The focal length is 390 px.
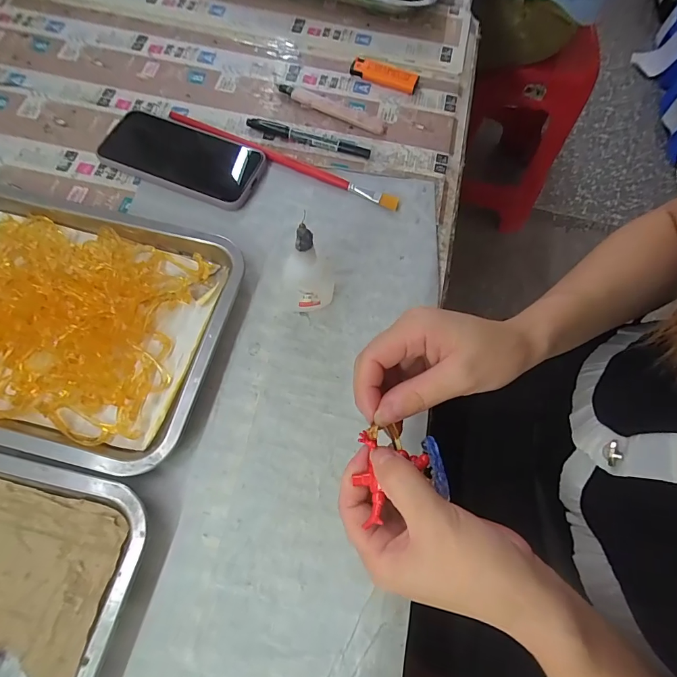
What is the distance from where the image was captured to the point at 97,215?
372 mm

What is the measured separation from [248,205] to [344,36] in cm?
30.0

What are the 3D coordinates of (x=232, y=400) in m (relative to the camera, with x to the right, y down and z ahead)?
(-0.087, 0.051, 0.322)

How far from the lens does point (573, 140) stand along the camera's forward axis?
1626 millimetres

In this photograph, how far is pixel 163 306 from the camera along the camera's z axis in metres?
0.350

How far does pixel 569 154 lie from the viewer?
1592mm

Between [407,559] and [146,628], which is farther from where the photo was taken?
[146,628]

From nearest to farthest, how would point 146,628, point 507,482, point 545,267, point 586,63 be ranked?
point 146,628 → point 507,482 → point 586,63 → point 545,267

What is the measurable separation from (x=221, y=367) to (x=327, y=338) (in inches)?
3.64

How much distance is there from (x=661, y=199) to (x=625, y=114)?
47.5 cm

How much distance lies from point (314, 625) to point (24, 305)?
0.329m

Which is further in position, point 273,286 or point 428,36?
point 428,36

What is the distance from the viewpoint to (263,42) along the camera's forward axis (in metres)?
0.506

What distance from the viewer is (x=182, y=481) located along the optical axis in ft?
0.971

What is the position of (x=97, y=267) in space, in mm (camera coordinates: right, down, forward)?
(-204, -60, 333)

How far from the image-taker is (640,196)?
59.26 inches

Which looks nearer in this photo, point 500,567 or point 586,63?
point 500,567

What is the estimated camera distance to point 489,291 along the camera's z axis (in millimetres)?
1381

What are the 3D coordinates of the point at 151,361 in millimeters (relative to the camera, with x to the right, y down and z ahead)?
(-155, 19, 326)

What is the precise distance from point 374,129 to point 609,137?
170.6cm

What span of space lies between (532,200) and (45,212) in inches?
53.11

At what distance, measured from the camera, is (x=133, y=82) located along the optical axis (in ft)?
1.524

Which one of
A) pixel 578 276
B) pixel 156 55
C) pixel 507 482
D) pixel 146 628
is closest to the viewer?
pixel 146 628
